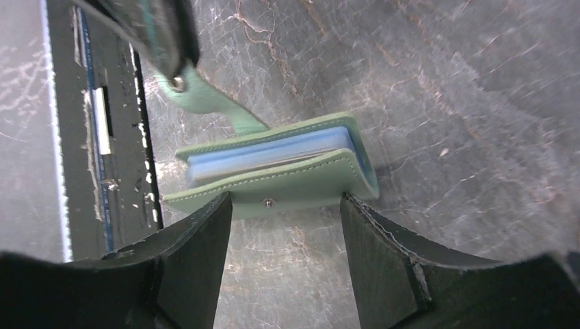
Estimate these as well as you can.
What's the remaining forward stroke to the black base rail at column 96, row 137 (cm)?
12.5 centimeters
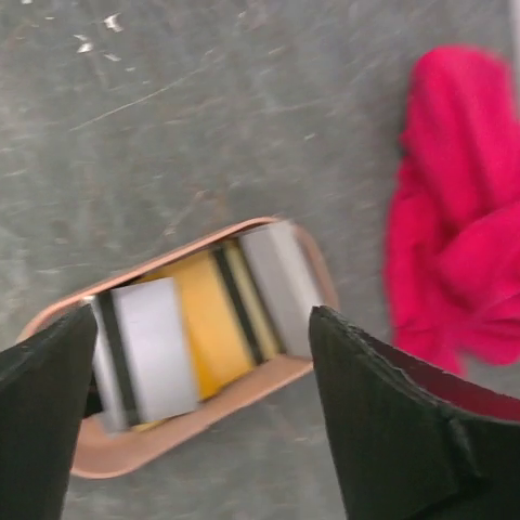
What's the remaining forward stroke to the orange-yellow card at column 209, row 320 (cm)?
8.0 centimeters
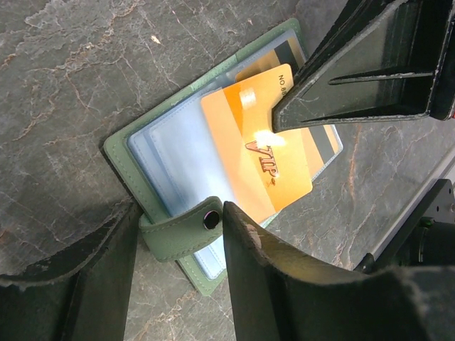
What's the remaining forward stroke to the orange VIP card at column 250, row 167 (cm)?
3.7 centimeters
